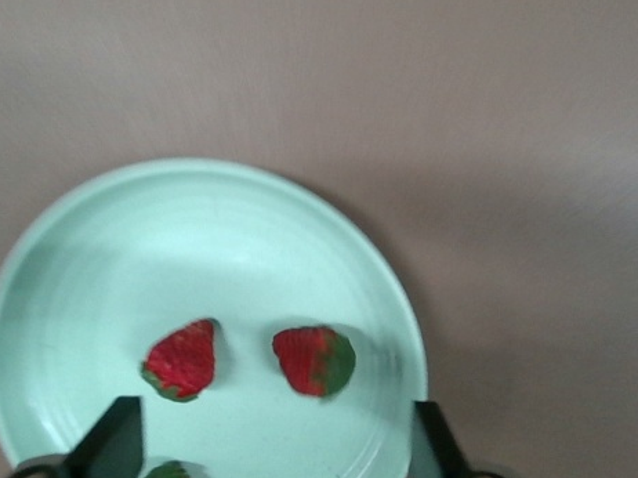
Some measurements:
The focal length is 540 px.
Find the depth of point (597, 347).
=> It's about 24.6 centimeters away.
What is the depth value of point (316, 2)?
=> It's about 22.9 centimeters away.
What's the distance from my viewpoint to point (421, 386)?
=> I'd estimate 22.7 centimeters.
I want to know how far point (318, 91) is from point (316, 2).
=> It comes to 3.8 centimeters.
How distant is point (44, 292) from point (153, 145)?
=> ~8.5 centimeters
What's the depth of point (318, 91) in this frame?
=> Roughly 23.5 centimeters from the viewpoint.
Give me the range from the camera to point (153, 145).
=> Somewhere near 24.4 centimeters.
Estimate how far point (377, 96) lies from point (597, 347) in the physical scene.
=> I'd say 15.2 centimeters.
